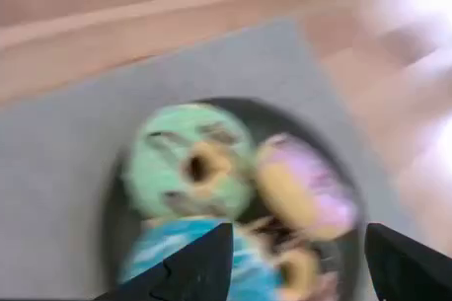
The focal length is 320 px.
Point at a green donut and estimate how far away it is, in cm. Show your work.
Pixel: (190, 158)
Edges: (127, 160), (252, 160)
Size in the image = 252 − 127 = 125 px
Actual size ≈ 7.4 cm
Depth = focal length × actual size ÷ size in the image = 320 × 7.4 ÷ 125 = 18.9 cm
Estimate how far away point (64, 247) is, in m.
0.183
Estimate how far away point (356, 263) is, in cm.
25.9
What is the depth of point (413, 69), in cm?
37.3
